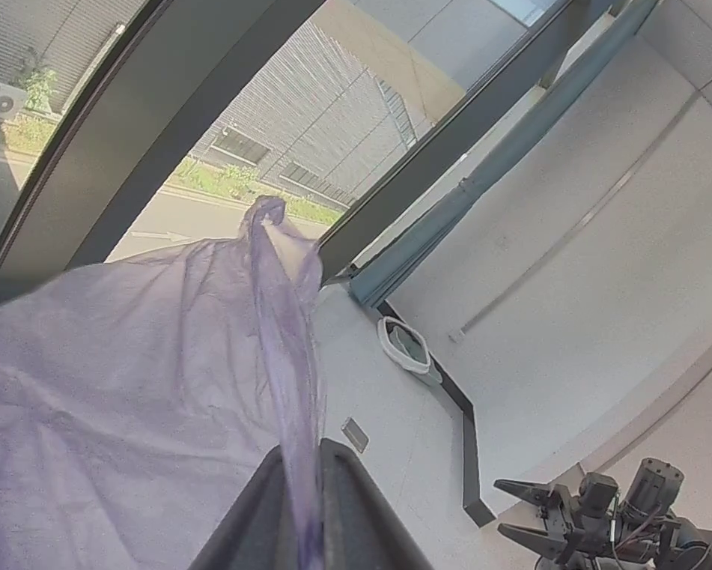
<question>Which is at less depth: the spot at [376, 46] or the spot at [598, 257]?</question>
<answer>spot at [376, 46]</answer>
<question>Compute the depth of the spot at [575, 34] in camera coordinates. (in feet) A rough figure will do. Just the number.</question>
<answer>5</answer>
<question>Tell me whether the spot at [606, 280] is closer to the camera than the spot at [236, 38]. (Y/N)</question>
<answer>N</answer>
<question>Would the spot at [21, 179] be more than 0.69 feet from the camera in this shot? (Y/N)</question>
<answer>Y</answer>
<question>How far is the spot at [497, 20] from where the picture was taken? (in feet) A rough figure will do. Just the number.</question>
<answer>4</answer>
